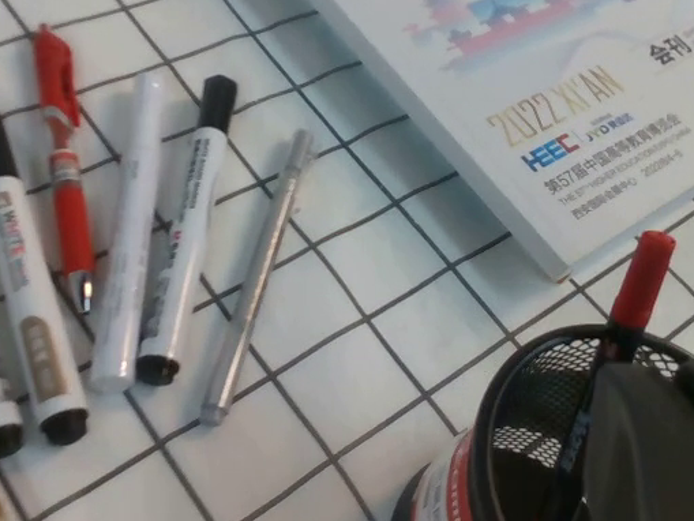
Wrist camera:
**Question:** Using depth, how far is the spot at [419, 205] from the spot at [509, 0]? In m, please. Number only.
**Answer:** 0.127

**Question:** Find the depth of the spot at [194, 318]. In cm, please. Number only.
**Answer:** 31.8

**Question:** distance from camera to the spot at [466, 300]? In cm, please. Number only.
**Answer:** 35.0

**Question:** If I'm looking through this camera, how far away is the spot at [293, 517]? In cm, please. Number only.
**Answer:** 28.5

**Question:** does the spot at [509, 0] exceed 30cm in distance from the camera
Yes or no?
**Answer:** Yes.

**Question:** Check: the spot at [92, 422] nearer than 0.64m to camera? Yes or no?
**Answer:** Yes.

